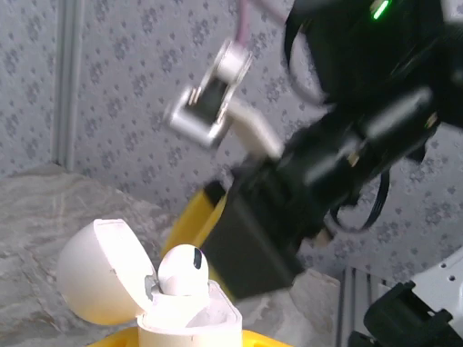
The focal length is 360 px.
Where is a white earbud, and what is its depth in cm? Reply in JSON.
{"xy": [184, 272], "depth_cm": 7.7}
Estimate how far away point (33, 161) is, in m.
0.860
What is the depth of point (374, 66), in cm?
19.8
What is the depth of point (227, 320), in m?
0.071
